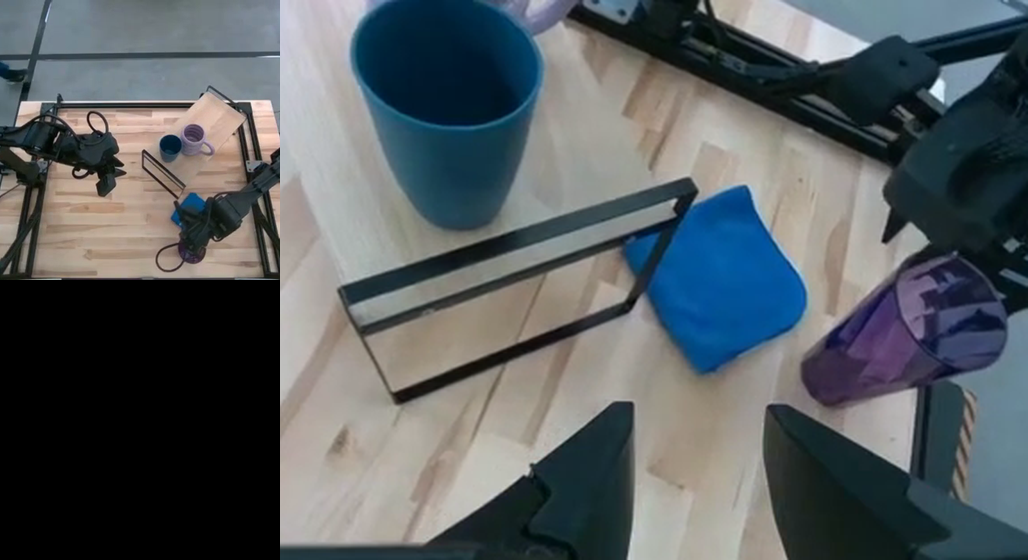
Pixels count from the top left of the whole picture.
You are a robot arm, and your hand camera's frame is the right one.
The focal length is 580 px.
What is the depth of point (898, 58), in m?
0.33
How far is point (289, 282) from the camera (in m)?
0.43
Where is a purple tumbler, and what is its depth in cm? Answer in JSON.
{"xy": [911, 334], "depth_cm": 39.0}
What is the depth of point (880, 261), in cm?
60.2
